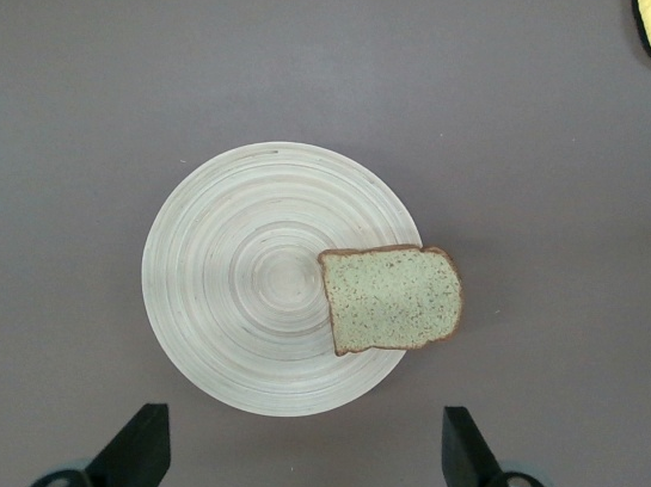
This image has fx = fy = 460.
Query: Find the depth of the spot at column 456, row 202. [centimeters]
Result: 50.8 cm.
Query: Find the depth of the spot at column 260, row 303. [centimeters]
Result: 52.3 cm.
Query: Find the depth of the spot at column 219, row 87. [centimeters]
Result: 48.8 cm.
Query: Find the depth of the spot at column 201, row 304. [centimeters]
Result: 51.4 cm.
